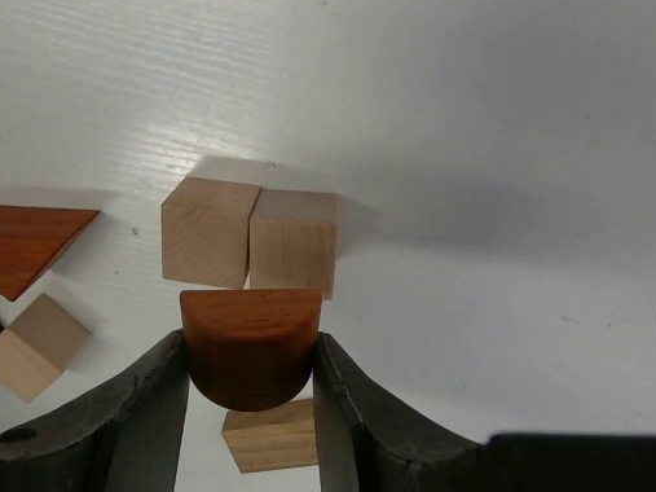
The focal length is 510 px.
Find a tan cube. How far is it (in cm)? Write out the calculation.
Position in the image: (32, 347)
Endpoints: (1, 385), (68, 313)
Apparent span = √((68 - 1)² + (385 - 313)²) = 98 px
Real span ≈ 4.1 cm
Depth = focal length × real span / apparent span = 510 × 4.1 / 98 = 21.3 cm
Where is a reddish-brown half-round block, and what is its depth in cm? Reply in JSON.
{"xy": [250, 321], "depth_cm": 12.0}
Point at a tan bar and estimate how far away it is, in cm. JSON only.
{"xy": [272, 438], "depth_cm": 23.8}
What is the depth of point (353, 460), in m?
0.065
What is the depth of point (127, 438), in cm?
8.0
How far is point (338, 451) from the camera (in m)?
0.081
